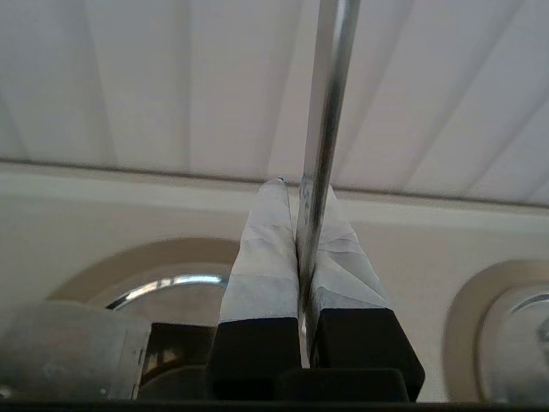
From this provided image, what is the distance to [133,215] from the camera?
380mm

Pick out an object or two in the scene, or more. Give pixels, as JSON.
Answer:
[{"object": "rod", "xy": [325, 103]}]

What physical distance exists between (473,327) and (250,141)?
0.277 metres

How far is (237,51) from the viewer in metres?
0.297

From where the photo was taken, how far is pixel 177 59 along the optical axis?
0.986ft

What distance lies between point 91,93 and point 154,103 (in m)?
0.055

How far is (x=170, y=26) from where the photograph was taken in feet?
0.922

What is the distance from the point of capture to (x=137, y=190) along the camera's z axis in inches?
15.02

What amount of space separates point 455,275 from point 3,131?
477mm

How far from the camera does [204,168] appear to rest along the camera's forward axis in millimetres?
392

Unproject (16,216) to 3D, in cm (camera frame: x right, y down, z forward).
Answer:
(-25.4, 1.0, 35.2)

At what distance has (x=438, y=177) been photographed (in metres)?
0.410

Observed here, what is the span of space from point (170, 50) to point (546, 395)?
0.428m

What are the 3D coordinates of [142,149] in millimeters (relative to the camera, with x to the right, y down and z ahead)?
(-134, -57, 370)

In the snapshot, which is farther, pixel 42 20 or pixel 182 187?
pixel 182 187

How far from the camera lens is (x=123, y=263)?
1.122 ft
